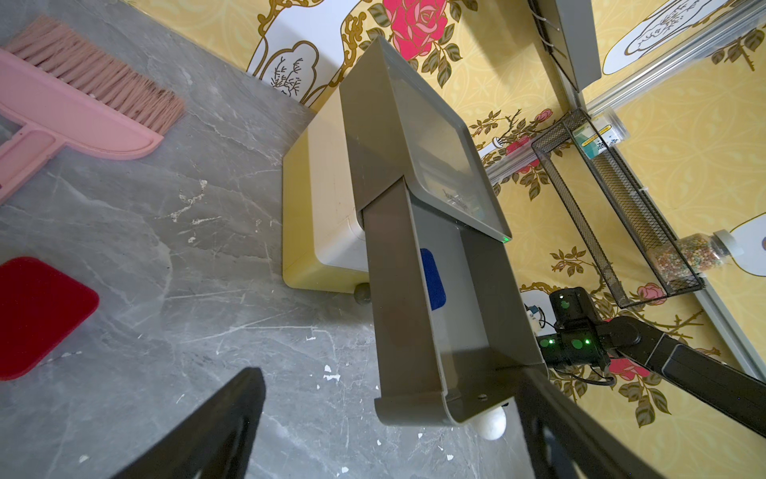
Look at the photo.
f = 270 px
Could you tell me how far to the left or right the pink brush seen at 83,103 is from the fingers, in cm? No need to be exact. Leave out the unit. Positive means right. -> -28
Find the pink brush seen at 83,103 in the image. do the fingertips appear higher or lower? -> lower
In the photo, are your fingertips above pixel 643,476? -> yes
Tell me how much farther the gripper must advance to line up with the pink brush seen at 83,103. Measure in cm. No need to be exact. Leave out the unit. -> 21
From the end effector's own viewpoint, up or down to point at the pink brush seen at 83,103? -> up
